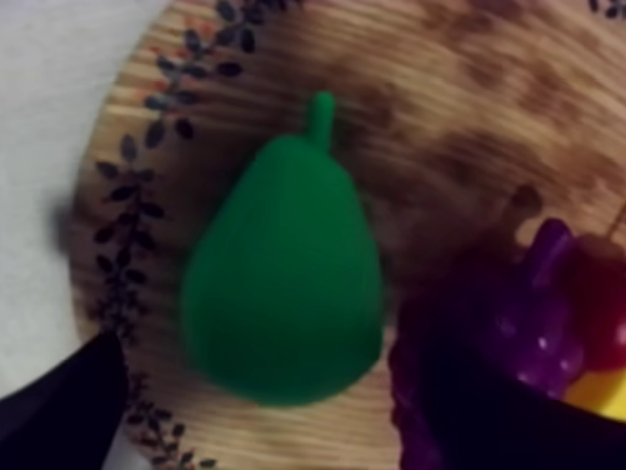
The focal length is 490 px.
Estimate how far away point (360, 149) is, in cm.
15.9
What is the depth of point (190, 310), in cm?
13.6
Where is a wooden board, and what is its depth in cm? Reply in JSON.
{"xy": [484, 111], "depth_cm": 15.8}
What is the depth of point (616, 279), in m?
0.15
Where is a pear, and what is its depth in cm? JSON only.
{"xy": [285, 281], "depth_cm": 12.5}
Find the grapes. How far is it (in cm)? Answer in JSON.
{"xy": [534, 326], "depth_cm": 13.6}
